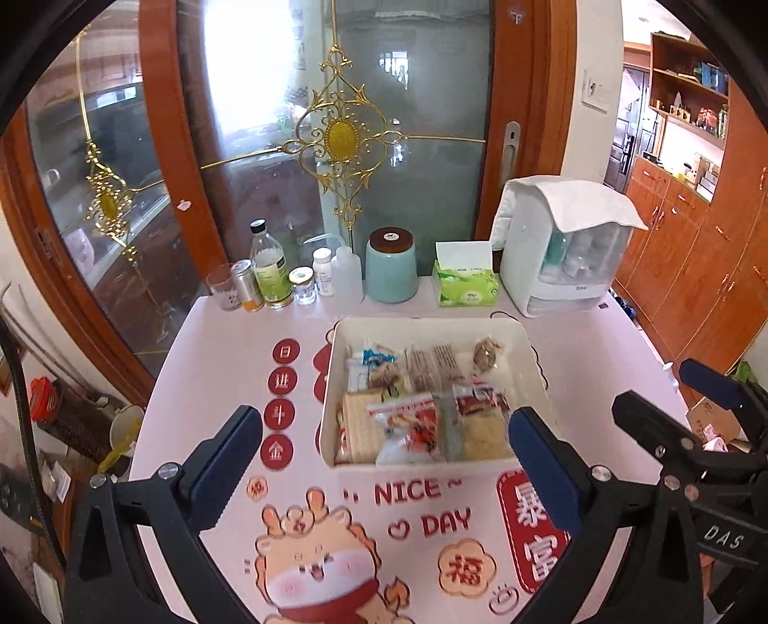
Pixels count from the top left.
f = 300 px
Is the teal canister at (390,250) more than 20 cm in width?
Nope.
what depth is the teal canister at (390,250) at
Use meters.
Close to 0.542 m.
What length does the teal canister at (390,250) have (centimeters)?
It's about 15.5 cm long.
